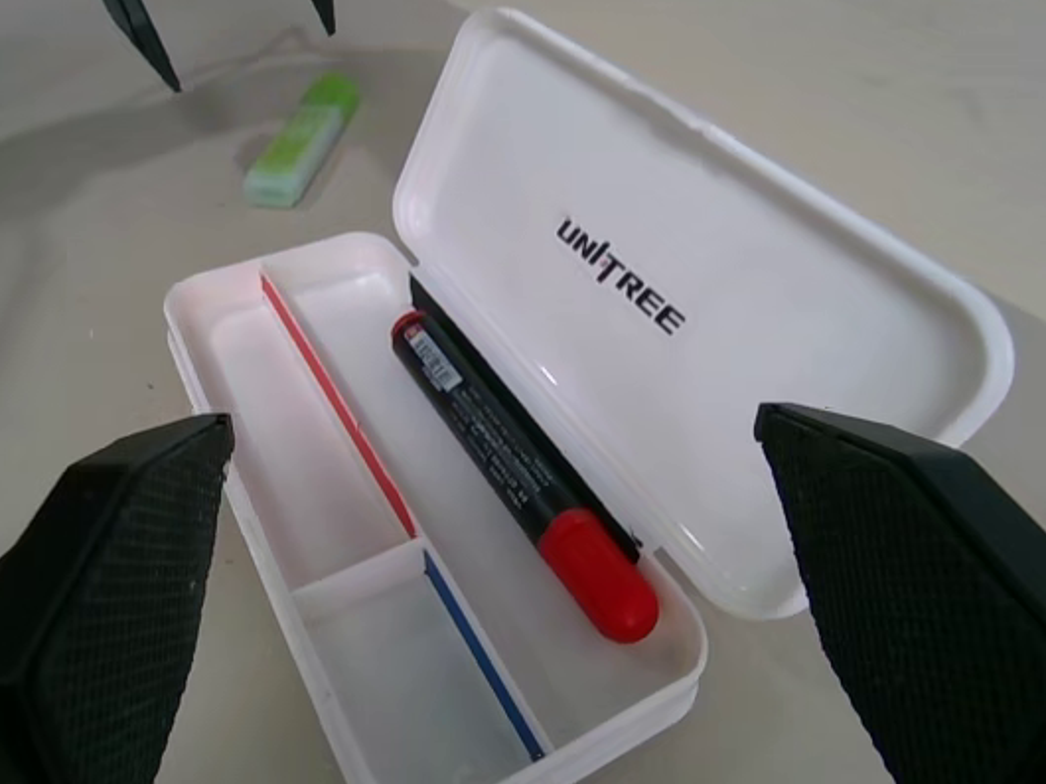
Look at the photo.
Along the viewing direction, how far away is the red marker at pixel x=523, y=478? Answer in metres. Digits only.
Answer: 0.217
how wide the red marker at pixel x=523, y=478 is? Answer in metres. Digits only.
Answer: 0.016
